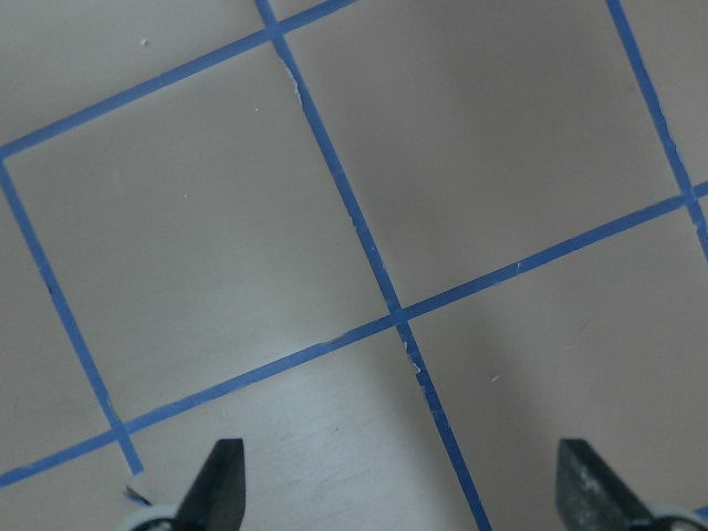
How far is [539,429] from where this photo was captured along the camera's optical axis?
407 millimetres

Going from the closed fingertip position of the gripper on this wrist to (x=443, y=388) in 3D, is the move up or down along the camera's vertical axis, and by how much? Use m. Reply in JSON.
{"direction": "down", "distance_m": 0.040}

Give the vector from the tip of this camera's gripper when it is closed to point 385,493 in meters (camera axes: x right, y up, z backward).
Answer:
(0.010, -0.126, -0.251)

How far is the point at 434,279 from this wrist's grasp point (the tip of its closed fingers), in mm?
250

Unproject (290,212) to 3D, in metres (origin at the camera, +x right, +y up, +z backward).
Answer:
(-0.054, 0.040, -0.399)

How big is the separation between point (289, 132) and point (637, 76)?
0.27m

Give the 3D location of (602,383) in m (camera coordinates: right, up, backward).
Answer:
(0.193, -0.094, -0.405)

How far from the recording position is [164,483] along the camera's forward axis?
1.357 feet

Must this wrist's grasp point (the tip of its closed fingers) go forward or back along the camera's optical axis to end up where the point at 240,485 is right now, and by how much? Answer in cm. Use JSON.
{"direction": "back", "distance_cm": 2.0}

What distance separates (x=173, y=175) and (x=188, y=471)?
9.35 inches

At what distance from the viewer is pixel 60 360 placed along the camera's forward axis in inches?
16.07

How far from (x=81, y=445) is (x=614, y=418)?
1.406 ft

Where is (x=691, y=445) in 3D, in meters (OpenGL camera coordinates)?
(0.266, -0.145, -0.407)

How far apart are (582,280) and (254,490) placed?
0.31 metres

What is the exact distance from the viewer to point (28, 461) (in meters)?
0.41

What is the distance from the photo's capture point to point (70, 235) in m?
0.40

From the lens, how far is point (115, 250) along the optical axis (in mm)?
402

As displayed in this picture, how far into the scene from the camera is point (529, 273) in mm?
400

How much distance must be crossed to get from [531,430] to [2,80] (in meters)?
0.50

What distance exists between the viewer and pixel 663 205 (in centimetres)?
39.6

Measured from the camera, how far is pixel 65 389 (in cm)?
41.0

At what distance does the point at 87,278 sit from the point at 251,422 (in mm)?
173
